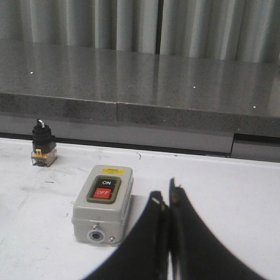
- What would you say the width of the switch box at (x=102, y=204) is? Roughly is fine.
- 7 centimeters.
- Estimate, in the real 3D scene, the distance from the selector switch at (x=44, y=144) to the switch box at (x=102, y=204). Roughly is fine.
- 20 centimeters.
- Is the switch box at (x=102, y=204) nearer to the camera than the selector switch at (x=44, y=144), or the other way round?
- The switch box.
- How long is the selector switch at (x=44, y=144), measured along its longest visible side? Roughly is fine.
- 7 centimeters.
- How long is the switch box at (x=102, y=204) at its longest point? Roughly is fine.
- 11 centimeters.
